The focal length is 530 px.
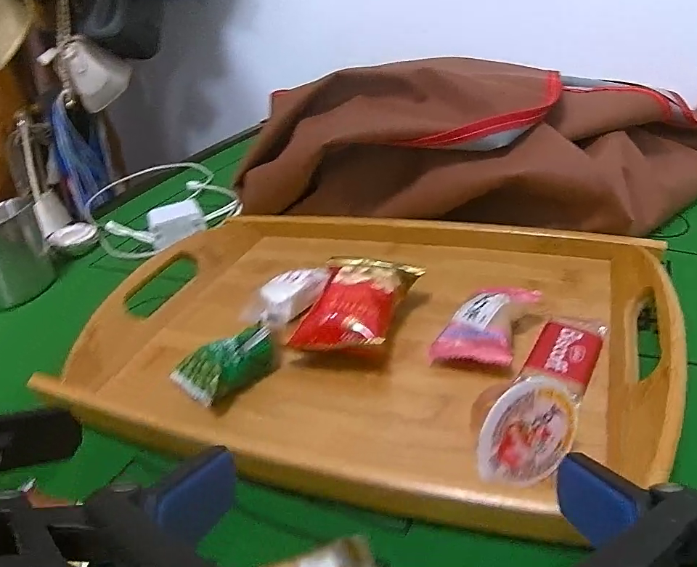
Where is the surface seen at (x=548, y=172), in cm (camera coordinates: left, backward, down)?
(-14.6, -37.5, -8.4)

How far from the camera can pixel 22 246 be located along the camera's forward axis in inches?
18.62

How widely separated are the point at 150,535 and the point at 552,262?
360 millimetres

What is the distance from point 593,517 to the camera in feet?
0.331

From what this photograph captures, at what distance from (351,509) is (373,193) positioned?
0.931 feet

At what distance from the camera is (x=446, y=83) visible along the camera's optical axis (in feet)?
1.471

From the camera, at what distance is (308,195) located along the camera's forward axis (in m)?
0.470

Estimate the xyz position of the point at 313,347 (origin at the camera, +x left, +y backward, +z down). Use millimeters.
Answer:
(20, -297, 35)

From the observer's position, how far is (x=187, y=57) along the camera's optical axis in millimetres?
1077

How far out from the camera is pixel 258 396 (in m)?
0.298

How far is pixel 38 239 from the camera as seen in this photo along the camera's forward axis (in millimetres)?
491

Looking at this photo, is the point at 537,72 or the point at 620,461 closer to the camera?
the point at 620,461

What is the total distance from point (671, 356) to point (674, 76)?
2.124 feet

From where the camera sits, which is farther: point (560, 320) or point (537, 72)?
point (537, 72)

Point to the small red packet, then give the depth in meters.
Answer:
[565, 352], 0.277 meters

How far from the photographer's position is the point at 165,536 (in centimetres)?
7.3

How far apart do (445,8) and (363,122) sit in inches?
19.83

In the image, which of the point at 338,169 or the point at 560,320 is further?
the point at 338,169
